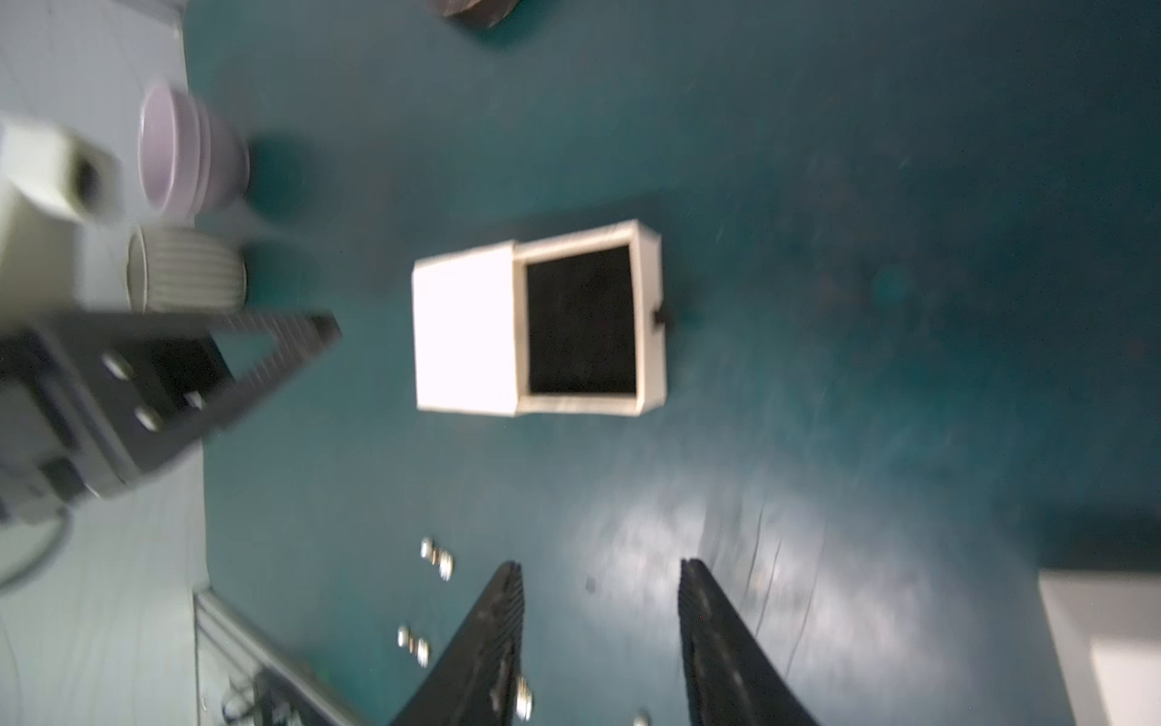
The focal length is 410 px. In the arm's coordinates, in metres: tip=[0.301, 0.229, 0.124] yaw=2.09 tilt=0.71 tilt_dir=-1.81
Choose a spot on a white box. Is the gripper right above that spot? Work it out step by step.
White box: at (493, 364)
Going straight down, the gripper lands at: (718, 472)
Offset right in the picture: about -0.108 m
Offset up in the picture: about 0.045 m
Picture right, in the arm's axes = (cos(yaw), sin(yaw)) = (cos(2.09), sin(2.09)) = (-0.496, 0.868)
Picture up, in the arm's axes = (-sin(yaw), cos(yaw)) = (-0.868, -0.496)
Move = offset right * picture right + offset up * picture up = -0.108 * (-0.496, 0.868) + 0.045 * (-0.868, -0.496) = (0.015, -0.116) m
New position = tip + move = (0.301, 0.229) + (0.015, -0.116) = (0.316, 0.113) m
Length of the move = sqrt(0.015^2 + (-0.116)^2) = 0.117 m
Lined up (within 0.02 m)? 0.117 >= 0.02, so no
